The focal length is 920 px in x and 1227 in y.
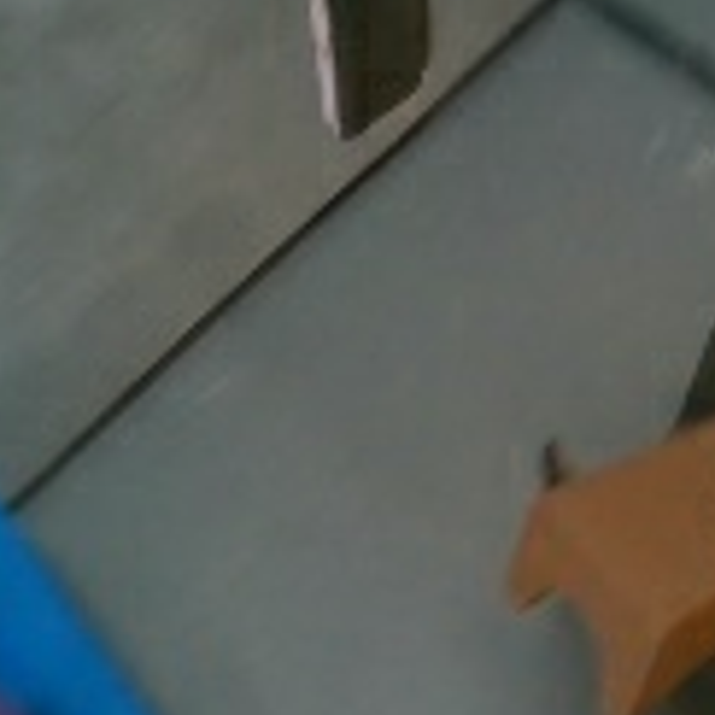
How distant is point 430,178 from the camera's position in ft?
1.645

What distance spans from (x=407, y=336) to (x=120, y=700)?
0.188 meters

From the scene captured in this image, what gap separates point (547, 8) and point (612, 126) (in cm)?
8.8

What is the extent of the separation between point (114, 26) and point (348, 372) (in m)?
0.167

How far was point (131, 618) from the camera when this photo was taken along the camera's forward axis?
0.412m

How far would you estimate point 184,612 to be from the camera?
16.03 inches

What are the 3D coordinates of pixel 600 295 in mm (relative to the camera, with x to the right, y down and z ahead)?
(117, -22, 434)

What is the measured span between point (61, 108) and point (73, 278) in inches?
2.35

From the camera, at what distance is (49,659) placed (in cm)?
35.2

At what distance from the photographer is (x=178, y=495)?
0.439m

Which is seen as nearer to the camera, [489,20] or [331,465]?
[331,465]

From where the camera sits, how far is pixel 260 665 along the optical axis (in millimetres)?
384

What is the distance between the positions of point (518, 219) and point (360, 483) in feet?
0.448

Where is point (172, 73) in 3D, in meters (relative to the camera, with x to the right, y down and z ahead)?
(-0.088, -0.104, 0.476)

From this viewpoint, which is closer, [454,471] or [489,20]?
[454,471]

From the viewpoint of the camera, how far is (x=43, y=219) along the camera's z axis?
45.9cm

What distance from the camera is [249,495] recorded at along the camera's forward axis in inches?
16.90

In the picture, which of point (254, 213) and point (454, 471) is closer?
point (454, 471)

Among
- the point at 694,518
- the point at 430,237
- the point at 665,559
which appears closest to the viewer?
the point at 665,559

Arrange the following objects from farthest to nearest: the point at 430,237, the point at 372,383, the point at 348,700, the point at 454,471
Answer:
the point at 430,237 → the point at 372,383 → the point at 454,471 → the point at 348,700

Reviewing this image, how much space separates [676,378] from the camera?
40.0 cm

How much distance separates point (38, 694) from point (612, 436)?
242mm

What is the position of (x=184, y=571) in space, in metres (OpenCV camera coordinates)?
(-0.075, 0.072, 0.417)
